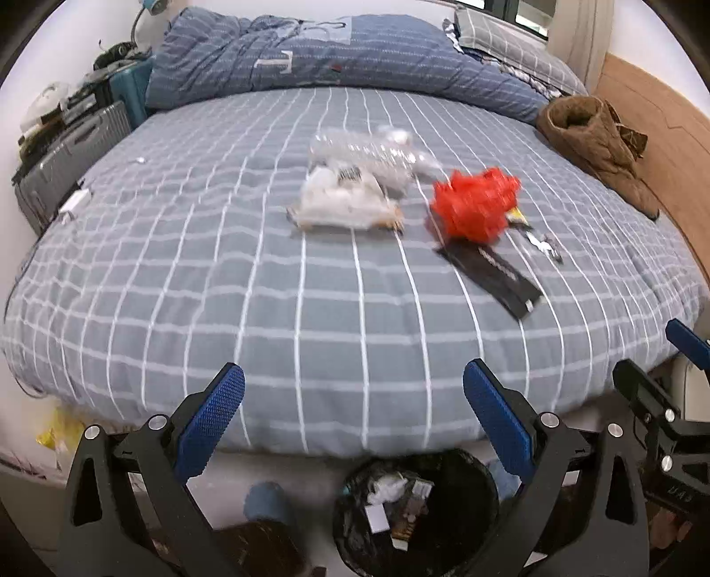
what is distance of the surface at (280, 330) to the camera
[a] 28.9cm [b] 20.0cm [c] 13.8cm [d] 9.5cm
[b]
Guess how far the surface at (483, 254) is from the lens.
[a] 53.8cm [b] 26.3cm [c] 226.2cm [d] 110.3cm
[b]
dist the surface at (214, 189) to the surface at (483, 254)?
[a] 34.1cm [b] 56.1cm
[a]
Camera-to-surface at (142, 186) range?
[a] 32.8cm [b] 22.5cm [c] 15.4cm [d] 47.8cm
[a]
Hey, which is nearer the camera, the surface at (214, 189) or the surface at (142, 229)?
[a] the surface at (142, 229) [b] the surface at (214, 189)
[a]
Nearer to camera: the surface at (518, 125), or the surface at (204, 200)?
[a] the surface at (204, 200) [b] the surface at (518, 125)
[a]
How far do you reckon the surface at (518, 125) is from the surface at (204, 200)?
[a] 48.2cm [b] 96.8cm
[b]
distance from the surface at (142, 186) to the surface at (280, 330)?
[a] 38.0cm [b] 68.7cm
[a]
